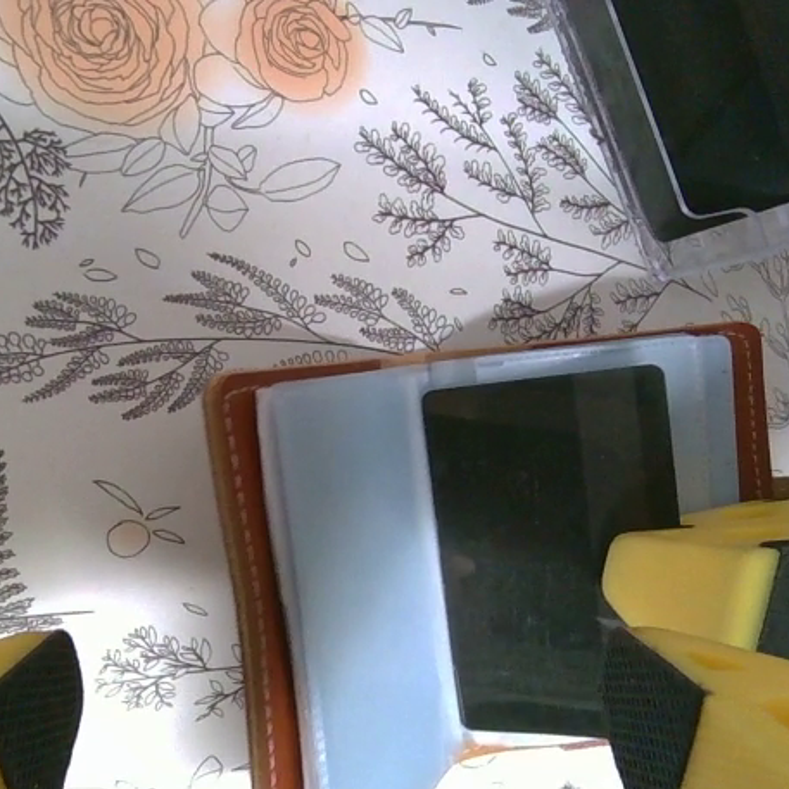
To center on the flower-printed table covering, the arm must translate left.
